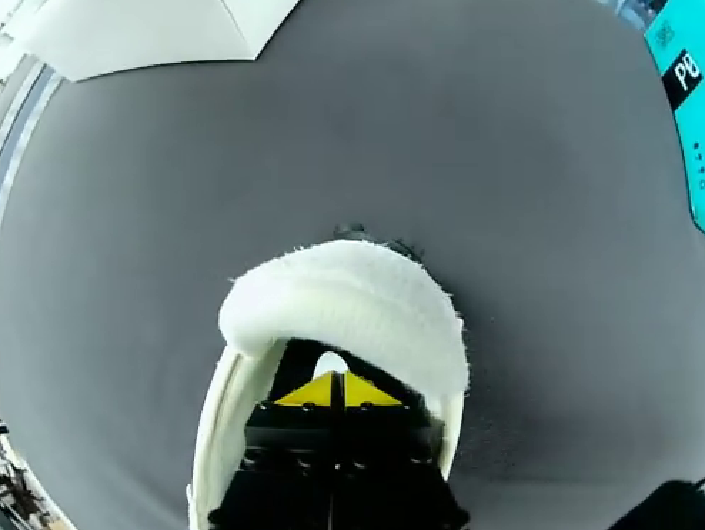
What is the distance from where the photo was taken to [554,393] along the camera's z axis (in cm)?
13.7

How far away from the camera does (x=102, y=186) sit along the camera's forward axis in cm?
19.1

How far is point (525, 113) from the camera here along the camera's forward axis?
15.8 centimetres

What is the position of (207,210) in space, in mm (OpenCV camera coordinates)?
(-92, -35, 173)

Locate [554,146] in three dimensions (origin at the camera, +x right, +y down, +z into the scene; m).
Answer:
(0.133, -0.077, 0.153)

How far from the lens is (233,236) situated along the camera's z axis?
168 millimetres

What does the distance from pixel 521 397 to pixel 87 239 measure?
34.6cm

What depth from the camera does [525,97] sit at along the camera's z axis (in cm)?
15.9

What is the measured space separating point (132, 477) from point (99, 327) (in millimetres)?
138

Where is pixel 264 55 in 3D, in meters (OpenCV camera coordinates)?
(-0.067, -0.164, 0.185)

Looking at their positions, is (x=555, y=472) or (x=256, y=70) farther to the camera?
(x=256, y=70)

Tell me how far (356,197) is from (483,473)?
0.18m

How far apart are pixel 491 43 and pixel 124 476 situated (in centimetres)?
47.8

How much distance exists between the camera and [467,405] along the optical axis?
0.14 metres

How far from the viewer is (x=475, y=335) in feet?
0.48

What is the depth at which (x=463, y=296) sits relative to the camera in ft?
0.49

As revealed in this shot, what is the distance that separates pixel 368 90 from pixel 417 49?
56mm

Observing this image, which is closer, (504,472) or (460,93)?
(504,472)

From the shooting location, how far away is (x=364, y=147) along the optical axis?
166 mm

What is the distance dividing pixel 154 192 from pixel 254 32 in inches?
5.57

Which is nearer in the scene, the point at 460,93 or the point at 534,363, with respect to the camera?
the point at 534,363
